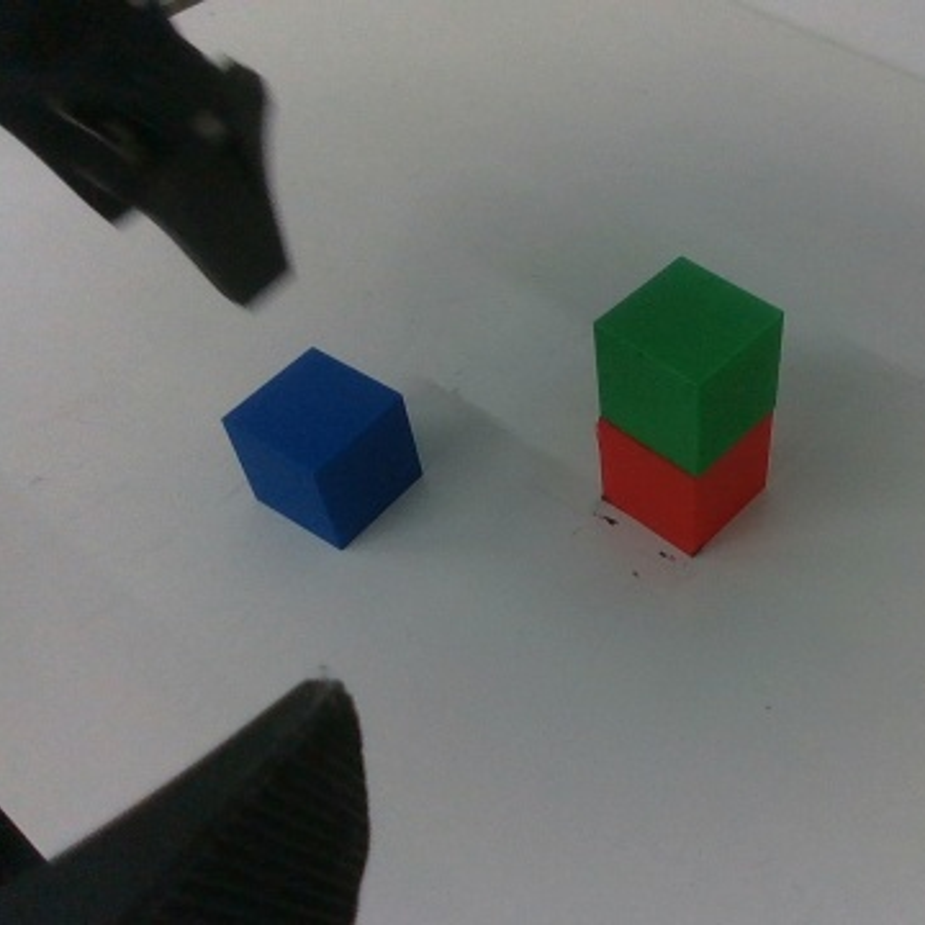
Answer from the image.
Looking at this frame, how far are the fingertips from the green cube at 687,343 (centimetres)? 29.8 centimeters
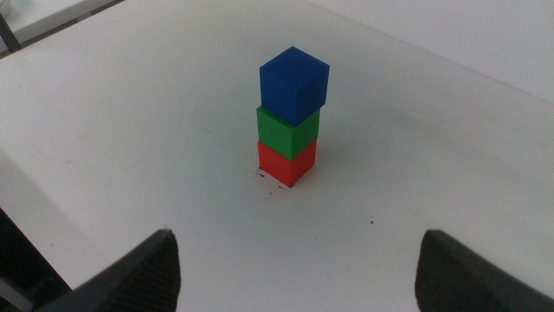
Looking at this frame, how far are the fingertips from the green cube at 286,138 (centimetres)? 29.5 centimeters
